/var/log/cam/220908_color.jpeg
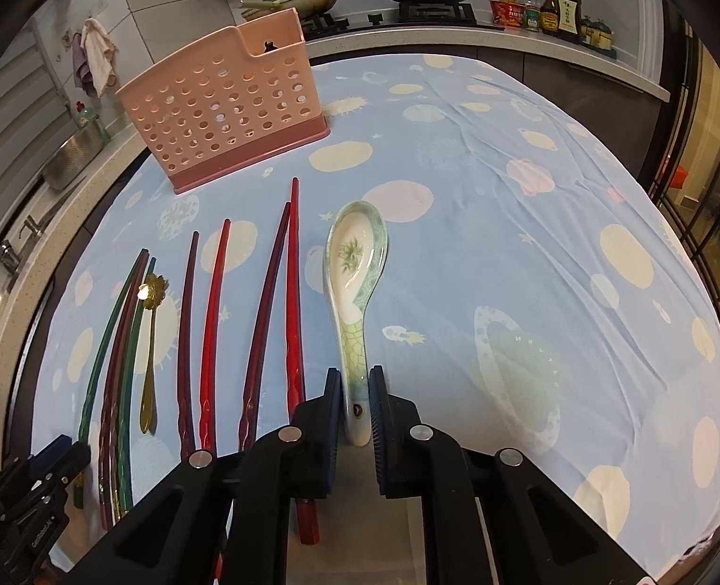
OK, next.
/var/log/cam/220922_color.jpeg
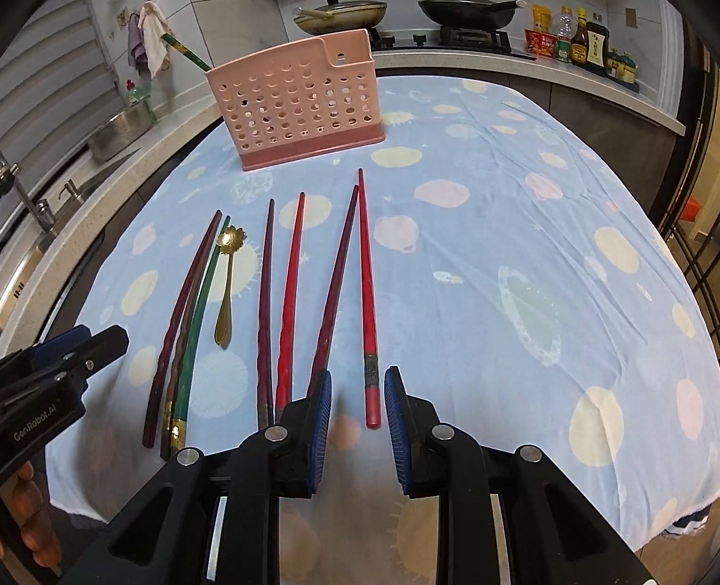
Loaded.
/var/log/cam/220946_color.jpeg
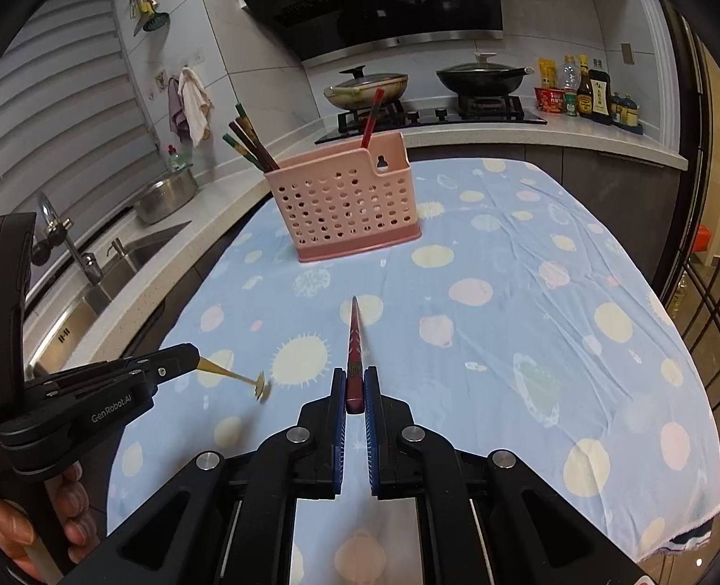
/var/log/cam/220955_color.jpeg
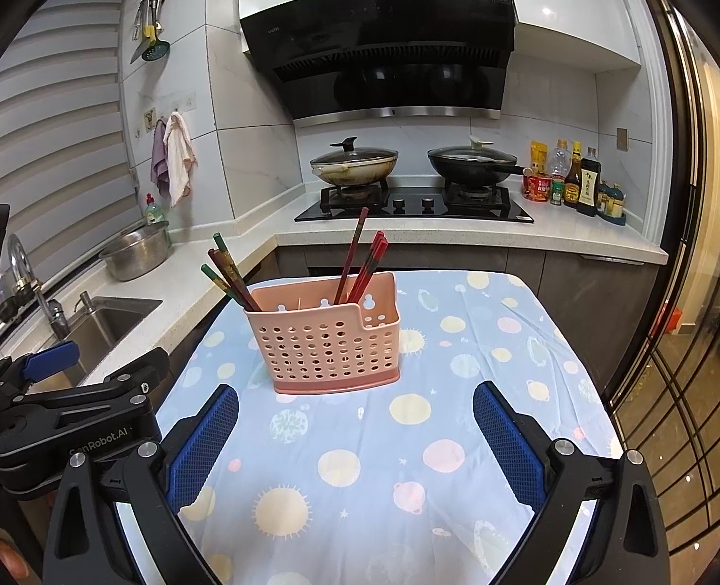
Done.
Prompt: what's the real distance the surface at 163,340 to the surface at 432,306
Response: 51.6 centimetres

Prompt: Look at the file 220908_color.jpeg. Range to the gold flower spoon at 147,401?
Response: 13.4 centimetres

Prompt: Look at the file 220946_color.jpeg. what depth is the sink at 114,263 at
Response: 67.8 centimetres

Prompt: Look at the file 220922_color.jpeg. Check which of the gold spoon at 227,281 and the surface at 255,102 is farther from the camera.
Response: the surface at 255,102

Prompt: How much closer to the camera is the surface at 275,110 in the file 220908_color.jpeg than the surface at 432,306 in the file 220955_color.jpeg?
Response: 32.6 centimetres

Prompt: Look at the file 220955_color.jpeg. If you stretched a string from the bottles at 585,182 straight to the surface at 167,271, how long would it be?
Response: 145.3 centimetres

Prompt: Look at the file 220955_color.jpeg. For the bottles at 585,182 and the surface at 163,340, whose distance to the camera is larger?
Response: the bottles at 585,182

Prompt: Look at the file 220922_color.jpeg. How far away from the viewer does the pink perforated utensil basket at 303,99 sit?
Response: 26.8 centimetres

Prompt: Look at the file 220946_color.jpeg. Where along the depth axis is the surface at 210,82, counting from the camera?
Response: 69.2 centimetres

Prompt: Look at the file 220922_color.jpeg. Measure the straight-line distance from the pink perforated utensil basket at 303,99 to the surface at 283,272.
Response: 20.7 centimetres

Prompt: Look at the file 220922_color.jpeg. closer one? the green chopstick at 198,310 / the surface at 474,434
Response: the surface at 474,434

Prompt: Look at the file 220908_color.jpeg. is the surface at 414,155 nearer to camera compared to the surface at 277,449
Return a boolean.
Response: false

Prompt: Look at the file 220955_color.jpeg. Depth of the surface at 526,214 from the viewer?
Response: 79.9 centimetres

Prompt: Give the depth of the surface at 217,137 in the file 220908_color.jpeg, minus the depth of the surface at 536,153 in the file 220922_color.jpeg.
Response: -4.4 centimetres

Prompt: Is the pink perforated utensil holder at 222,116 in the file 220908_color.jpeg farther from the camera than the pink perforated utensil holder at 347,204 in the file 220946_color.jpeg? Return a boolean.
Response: false

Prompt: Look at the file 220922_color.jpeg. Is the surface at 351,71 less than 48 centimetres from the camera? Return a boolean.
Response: true

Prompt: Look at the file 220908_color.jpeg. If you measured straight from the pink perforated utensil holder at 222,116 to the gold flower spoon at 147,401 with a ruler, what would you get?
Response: 24.6 centimetres

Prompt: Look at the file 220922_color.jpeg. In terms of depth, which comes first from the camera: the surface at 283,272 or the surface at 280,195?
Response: the surface at 283,272

